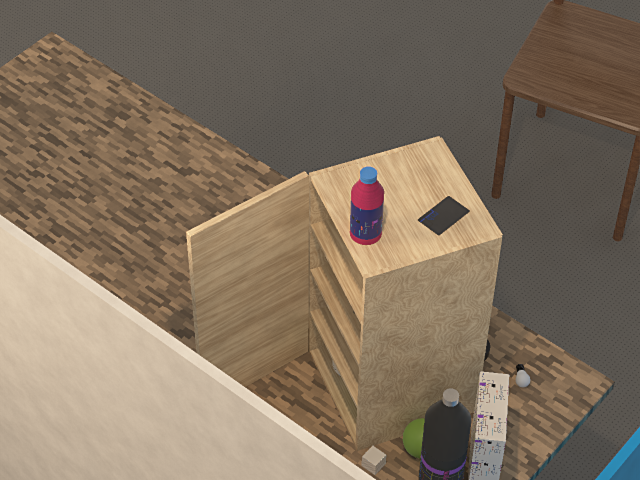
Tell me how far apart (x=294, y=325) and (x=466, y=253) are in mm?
543

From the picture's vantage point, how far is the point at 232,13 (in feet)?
17.019

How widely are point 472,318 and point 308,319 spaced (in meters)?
0.418

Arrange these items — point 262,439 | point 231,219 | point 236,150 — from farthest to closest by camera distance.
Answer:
point 236,150 > point 231,219 > point 262,439

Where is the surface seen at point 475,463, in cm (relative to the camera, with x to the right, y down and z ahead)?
(30.0, 43.1, 301.1)

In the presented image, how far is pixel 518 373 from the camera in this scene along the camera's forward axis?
10.738ft

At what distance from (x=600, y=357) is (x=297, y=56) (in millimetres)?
1466

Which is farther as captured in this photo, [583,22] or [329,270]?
[583,22]

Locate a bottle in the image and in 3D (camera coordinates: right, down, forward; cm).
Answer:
[366,208], at (8.1, -5.5, 273.1)

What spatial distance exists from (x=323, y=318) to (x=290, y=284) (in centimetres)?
13.3

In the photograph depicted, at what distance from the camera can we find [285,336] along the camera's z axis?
10.618 ft

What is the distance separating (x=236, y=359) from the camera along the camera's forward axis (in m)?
3.179

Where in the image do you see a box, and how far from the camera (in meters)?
(489,427), 2.962 meters

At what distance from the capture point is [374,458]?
3.119m

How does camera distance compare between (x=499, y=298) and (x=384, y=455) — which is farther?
(x=499, y=298)

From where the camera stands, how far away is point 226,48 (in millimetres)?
5075

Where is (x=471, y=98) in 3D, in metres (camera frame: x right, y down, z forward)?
(0.478, -0.446, 4.933)

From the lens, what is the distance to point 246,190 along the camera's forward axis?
11.936 ft

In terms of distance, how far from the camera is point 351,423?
3.204 m
